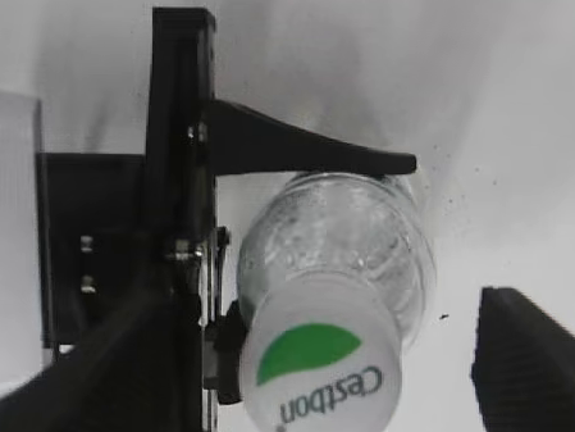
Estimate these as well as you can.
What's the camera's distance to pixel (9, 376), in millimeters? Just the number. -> 150
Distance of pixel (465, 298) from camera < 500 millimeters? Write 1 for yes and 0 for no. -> 1
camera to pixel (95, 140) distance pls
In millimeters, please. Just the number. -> 308
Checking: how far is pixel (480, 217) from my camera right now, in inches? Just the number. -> 10.9
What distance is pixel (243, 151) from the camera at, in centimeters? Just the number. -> 20.8
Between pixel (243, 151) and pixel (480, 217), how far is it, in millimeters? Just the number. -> 124
